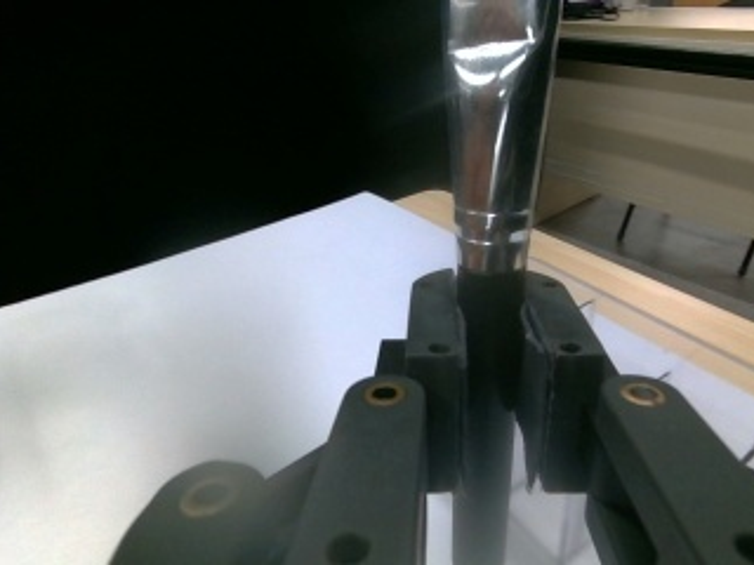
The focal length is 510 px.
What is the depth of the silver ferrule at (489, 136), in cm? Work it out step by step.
Real span ≈ 1.3 cm
Endpoints: (451, 136), (543, 136)
Span in pixels = 543 − 451 = 92 px
Distance from the camera = focal length × real span / span in pixels = 510 × 1.3 / 92 = 7.2 cm
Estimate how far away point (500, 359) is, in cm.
8.1
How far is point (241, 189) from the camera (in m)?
0.808
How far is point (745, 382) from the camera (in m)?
0.338
